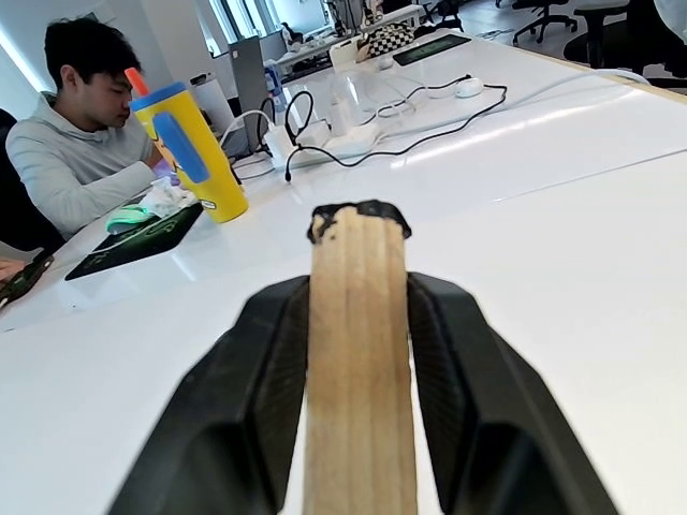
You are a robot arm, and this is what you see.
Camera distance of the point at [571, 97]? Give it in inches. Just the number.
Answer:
19.9
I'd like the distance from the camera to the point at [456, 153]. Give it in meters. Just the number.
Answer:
0.484
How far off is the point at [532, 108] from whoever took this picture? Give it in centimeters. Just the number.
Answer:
51.6
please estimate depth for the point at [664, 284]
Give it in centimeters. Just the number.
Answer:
22.2
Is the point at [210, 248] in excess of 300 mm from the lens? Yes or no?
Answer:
Yes
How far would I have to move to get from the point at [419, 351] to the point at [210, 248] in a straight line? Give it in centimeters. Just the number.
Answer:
49.0
